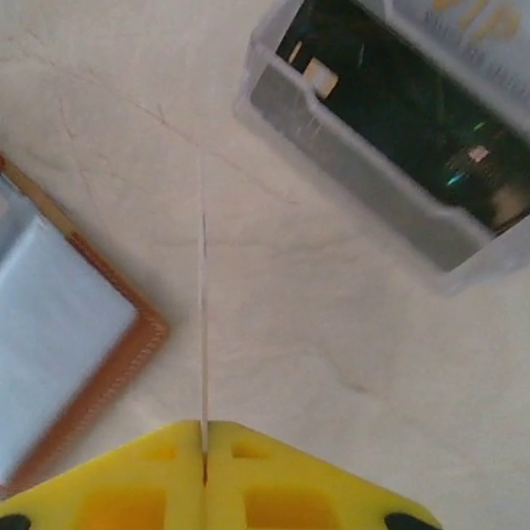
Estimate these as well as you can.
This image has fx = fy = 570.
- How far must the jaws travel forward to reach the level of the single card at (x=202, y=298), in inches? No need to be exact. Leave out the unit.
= 5
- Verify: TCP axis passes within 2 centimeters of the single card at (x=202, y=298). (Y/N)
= N
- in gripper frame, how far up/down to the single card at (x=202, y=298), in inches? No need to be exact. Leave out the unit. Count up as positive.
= -2
